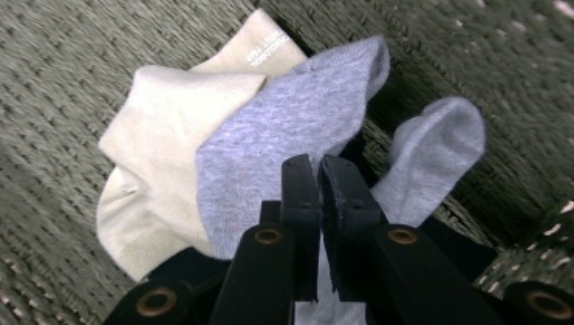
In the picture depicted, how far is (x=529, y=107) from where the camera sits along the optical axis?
13.5 cm

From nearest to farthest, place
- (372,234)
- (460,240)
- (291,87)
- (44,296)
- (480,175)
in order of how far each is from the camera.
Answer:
(372,234), (291,87), (460,240), (480,175), (44,296)

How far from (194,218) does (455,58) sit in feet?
0.463

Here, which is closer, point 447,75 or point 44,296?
point 447,75

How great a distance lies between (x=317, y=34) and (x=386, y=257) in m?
0.143

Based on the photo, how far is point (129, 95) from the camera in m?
0.176

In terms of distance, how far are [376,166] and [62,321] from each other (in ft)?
0.665

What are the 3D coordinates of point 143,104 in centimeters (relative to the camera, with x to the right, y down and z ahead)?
(-7.2, -2.9, 16.8)

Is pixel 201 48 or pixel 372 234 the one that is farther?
pixel 201 48

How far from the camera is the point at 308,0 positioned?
17.9 centimetres

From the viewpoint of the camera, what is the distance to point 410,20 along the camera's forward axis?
158mm

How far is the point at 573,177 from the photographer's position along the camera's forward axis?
149 mm

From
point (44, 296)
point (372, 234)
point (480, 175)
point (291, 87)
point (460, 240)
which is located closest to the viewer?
point (372, 234)

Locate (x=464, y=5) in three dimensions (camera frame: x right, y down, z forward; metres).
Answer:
(0.063, -0.055, 0.118)

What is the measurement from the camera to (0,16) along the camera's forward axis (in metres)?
0.198

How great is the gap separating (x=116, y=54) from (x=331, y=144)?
5.73 inches

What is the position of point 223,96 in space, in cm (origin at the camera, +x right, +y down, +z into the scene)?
(-2.8, -2.9, 14.9)

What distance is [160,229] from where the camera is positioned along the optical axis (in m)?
0.169

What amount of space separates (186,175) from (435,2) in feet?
0.421

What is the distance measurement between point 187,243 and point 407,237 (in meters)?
0.129

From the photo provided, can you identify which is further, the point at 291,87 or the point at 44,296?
the point at 44,296

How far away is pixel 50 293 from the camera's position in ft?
0.666

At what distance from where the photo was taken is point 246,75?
0.148m
